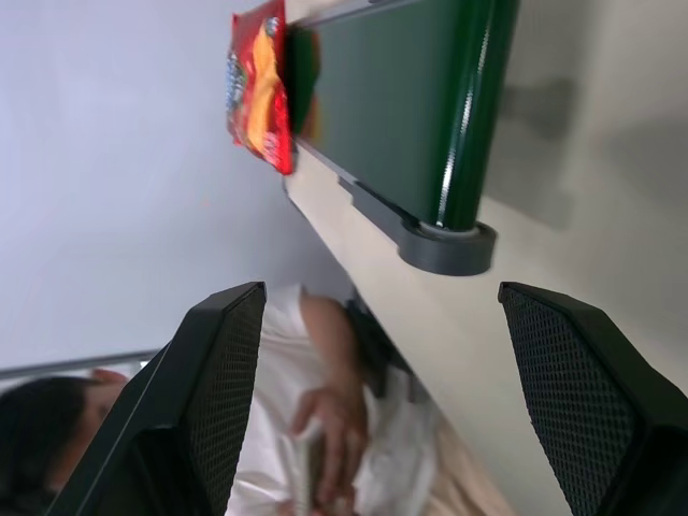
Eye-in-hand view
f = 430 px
<question>Any bag in view? Return JSON.</question>
<answer>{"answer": true}</answer>
<question>depth from camera for the spot at pixel 211,318
In millimeters, please. A rough figure will do. Return JSON.</question>
<answer>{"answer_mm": 75}</answer>
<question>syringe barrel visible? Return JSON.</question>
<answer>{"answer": false}</answer>
